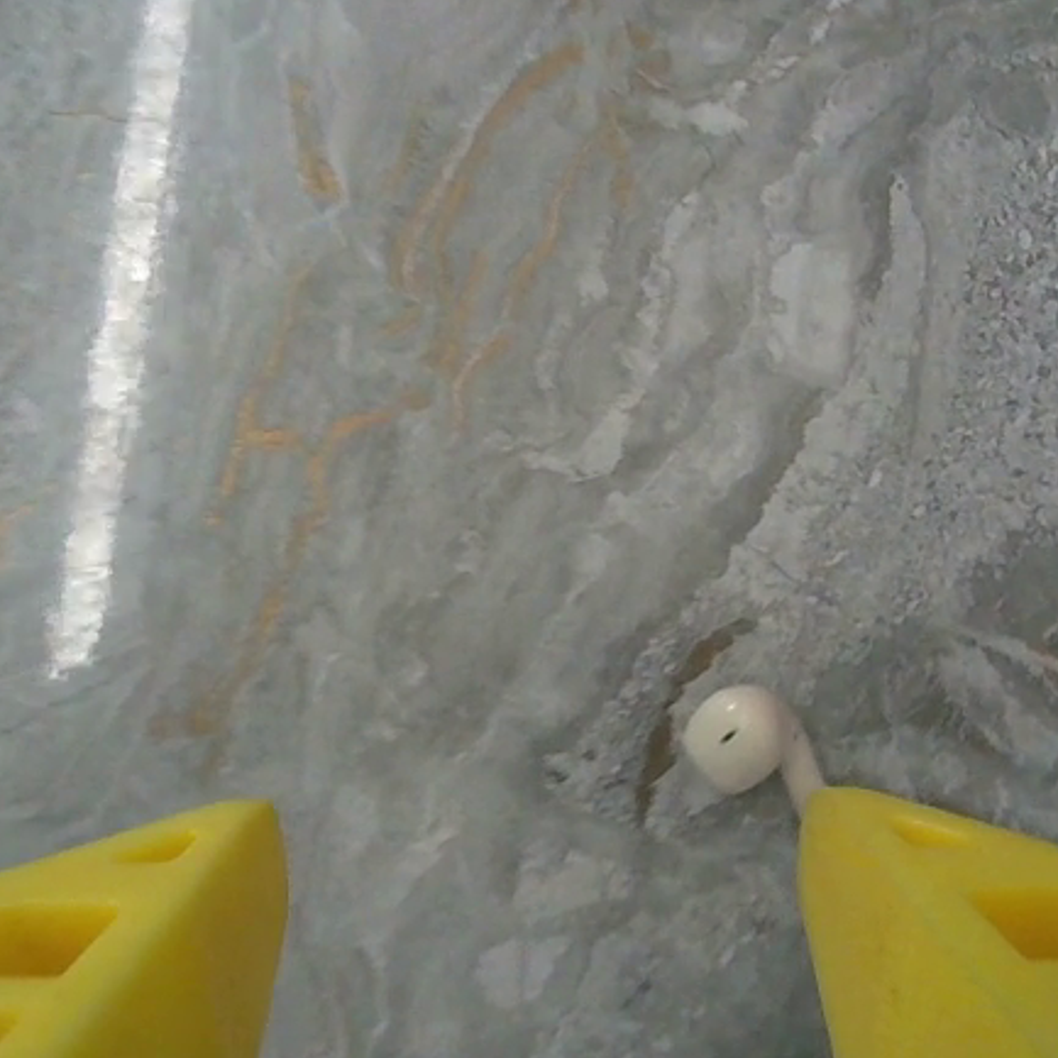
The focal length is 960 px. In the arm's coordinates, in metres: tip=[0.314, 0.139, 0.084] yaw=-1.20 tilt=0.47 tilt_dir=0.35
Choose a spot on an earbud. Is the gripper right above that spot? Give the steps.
Earbud: at (736, 734)
Going straight down, the gripper lands at: (539, 688)
Gap right in the image: about 0.031 m
Gap up in the image: about -0.006 m
Image right, in the arm's axes = (cos(yaw), sin(yaw)) = (cos(-1.20), sin(-1.20)) = (0.362, -0.932)
Image up, in the arm's axes = (-sin(yaw), cos(yaw)) = (0.932, 0.362)
Move = gap right * image right + gap up * image up = 0.031 * (0.362, -0.932) + (-0.006) * (0.932, 0.362) = (0.006, -0.031) m
Target = tip + move = (0.314, 0.139) + (0.006, -0.031) = (0.320, 0.108) m
Distance to move = sqrt(0.006^2 + (-0.031)^2) = 0.032 m
Lined up (within 0.02 m)? 0.032 >= 0.02, so no
